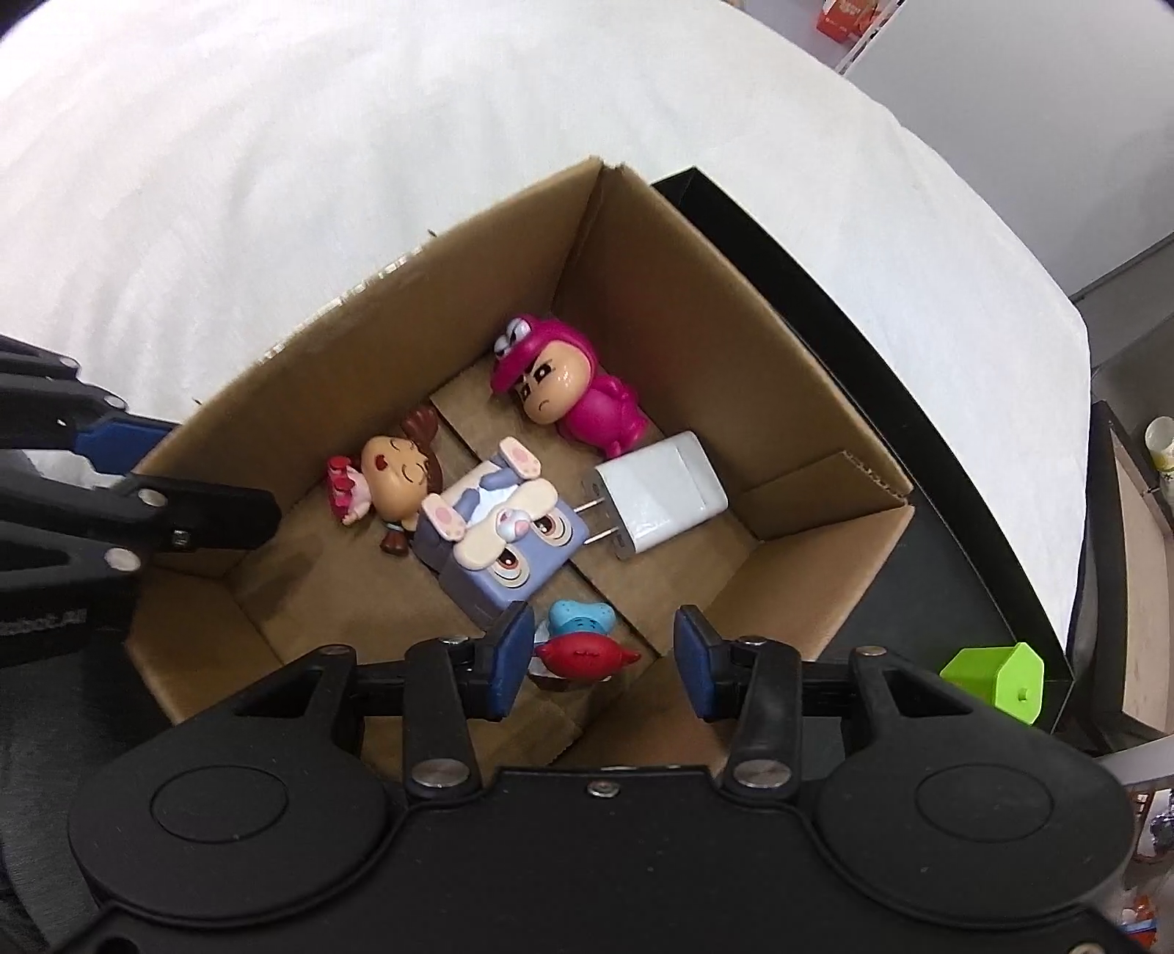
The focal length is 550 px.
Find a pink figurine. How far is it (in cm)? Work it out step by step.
Position in the image: (548, 362)
Edge pixels: (501, 336), (641, 437)
Apparent size = √((641 − 501)² + (437 − 336)²) = 173 px
Real size ≈ 6.7 cm
Depth = focal length × real size / apparent size = 550 × 6.7 / 173 = 21.3 cm
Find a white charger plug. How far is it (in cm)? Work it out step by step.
Position in the image: (662, 488)
Edge pixels: (627, 453), (669, 538)
Apparent size = √((669 − 627)² + (538 − 453)²) = 95 px
Real size ≈ 3.7 cm
Depth = focal length × real size / apparent size = 550 × 3.7 / 95 = 21.4 cm
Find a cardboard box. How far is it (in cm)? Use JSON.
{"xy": [588, 246], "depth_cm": 19.3}
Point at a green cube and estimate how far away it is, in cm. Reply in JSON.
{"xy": [1004, 677], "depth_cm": 22.3}
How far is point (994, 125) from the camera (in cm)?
92.3
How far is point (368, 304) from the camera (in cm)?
13.2
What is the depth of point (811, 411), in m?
0.173
